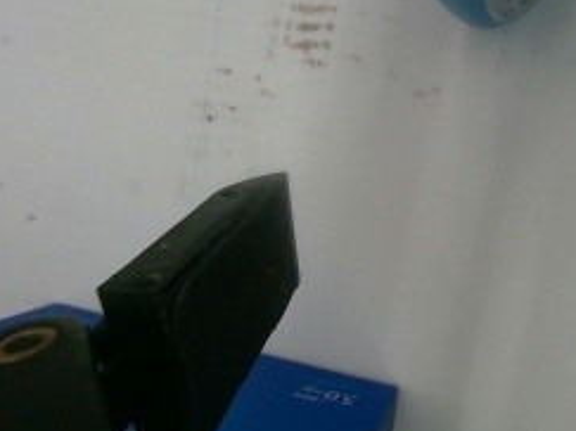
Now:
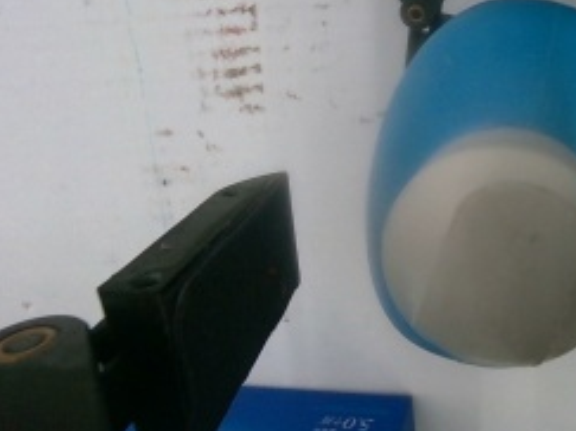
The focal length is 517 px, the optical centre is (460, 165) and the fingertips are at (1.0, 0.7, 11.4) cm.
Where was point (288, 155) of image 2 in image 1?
[336, 114]
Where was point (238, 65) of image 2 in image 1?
[312, 20]
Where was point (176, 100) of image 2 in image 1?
[245, 42]
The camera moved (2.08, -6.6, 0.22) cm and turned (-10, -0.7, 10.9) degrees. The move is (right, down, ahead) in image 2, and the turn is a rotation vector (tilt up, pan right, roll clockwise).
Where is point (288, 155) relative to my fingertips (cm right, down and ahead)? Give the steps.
Match in image 1: (336, 114)
Lens distortion: small
Corrected for the turn = (336, 114) rotated by (10, 0.7, -10.9) degrees = (323, 46)
Disparity in y = 46 − 155 = -109 px
Pixels from centre = 46 − 165 = -119 px
Depth = (focal length × move down − pixels from centre × move ahead) / disparity = (517 × (-6.6) − (-119) × 0.22) / (-109) = (-3412.2 − (-26.18)) / (-109) = -3386.02 / (-109) = 31.1 cm
Right of the camera = (x − centre x) × depth / focal length = (288 − 460) × 31.1 / 517 = -10.3 cm
Down from the camera = (y − centre y) × depth / focal length = (155 − 165) × 31.1 / 517 = -0.6 cm
Offset = (right, down, depth) − fingertips = (-10.3, -0.6, 31.1) − (1.0, 0.7, 11.4) = (-11.3, -1.3, 19.7) cm
Between the fingers? no
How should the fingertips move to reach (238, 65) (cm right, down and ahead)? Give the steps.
Match in image 1: (312, 20)
Lens distortion: small
Corrected for the turn = (312, 20) rotated by (10, 0.7, -10.9) degrees = (275, -49)
Disparity in y = -49 − 65 = -114 px
Pixels from centre = -49 − 165 = -214 px
Depth = (focal length × move down − pixels from centre × move ahead) / disparity = (517 × (-6.6) − (-214) × 0.22) / (-114) = (-3412.2 − (-47.08)) / (-114) = -3365.12 / (-114) = 29.5 cm
Right of the camera = (x − centre x) × depth / focal length = (238 − 460) × 29.5 / 517 = -12.7 cm
Down from the camera = (y − centre y) × depth / focal length = (65 − 165) × 29.5 / 517 = -5.7 cm
Offset = (right, down, depth) − fingertips = (-12.7, -5.7, 29.5) − (1.0, 0.7, 11.4) = (-13.7, -6.4, 18.1) cm
Between the fingers? no
